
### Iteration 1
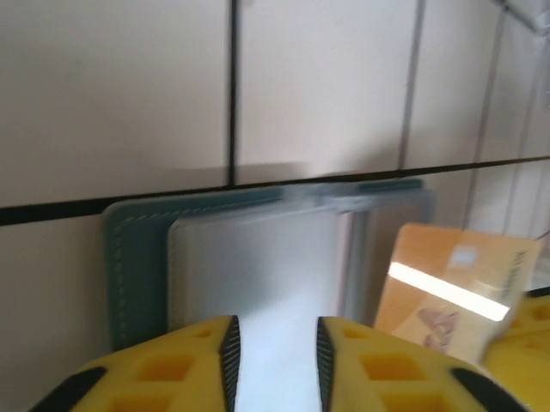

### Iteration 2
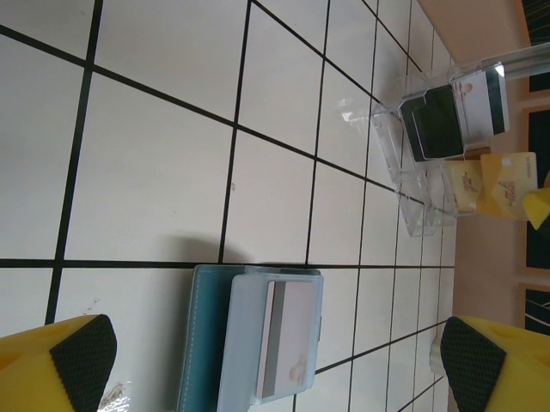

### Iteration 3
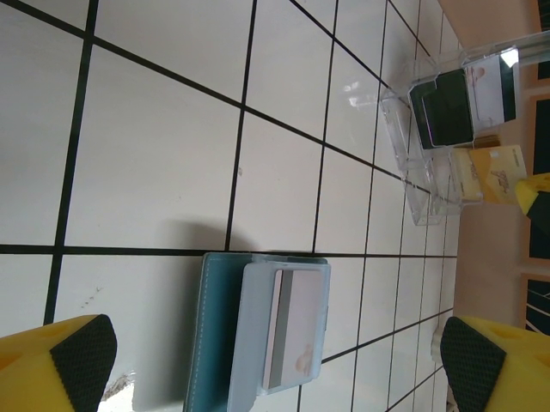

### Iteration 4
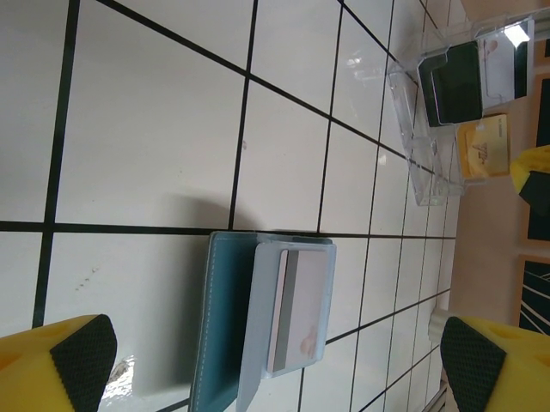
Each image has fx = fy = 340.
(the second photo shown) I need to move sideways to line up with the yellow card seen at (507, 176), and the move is 11.0 in to the right.
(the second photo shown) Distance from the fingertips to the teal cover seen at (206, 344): 5.0 in.
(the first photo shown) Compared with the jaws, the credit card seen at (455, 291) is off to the right.
